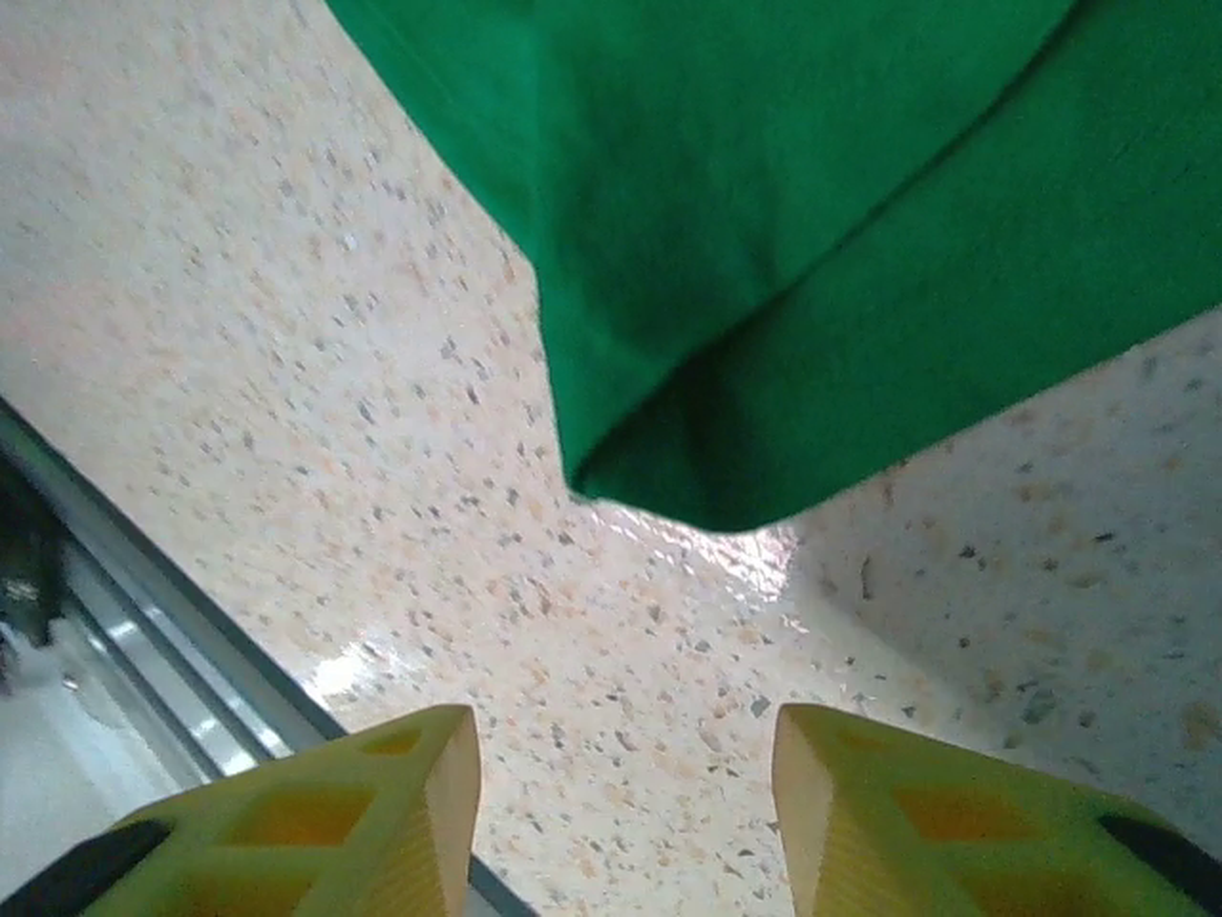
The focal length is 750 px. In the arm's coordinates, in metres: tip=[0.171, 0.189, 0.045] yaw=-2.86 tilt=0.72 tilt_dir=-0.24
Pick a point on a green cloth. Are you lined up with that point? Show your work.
Green cloth: pixel (821, 234)
Spot straight below the gripper: (756, 656)
Offset right in the image ≈ 0.011 m
Offset up in the image ≈ 0.064 m
Image right, in the arm's axes = (cos(yaw), sin(yaw)) = (cos(-2.86), sin(-2.86)) = (-0.961, -0.278)
Image up, in the arm's axes = (-sin(yaw), cos(yaw)) = (0.278, -0.961)
Move = offset right × image right + offset up × image up = 0.011 × (-0.961, -0.278) + 0.064 × (0.278, -0.961) = (0.007, -0.065) m
Goal = tip + move = (0.171, 0.189) + (0.007, -0.065) = (0.178, 0.124) m
Length of the move = √(0.007² + (-0.065)²) = 0.065 m
Lined up (within 0.02 m)? 0.065 ≥ 0.02, so no
